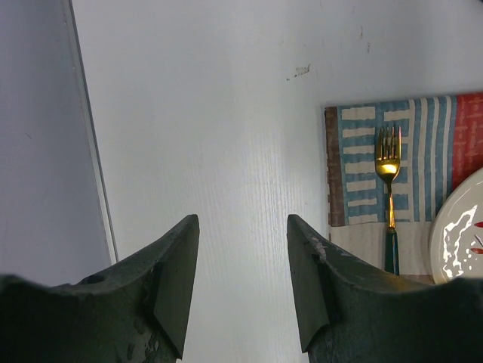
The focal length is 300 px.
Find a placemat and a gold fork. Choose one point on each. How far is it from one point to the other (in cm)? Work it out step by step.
Placemat: pixel (441, 128), depth ≈ 28.4 cm
Gold fork: pixel (388, 147), depth ≈ 29.9 cm
Difference in the image plane ≈ 4.9 cm
Depth difference = 29.9 − 28.4 = 1.5 cm
Distance = √(difference in the image plane² + depth difference²) = √(4.9² + 1.5²) = 5.1 cm
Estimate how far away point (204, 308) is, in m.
0.391
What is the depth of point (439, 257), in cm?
30.4
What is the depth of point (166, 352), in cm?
8.6
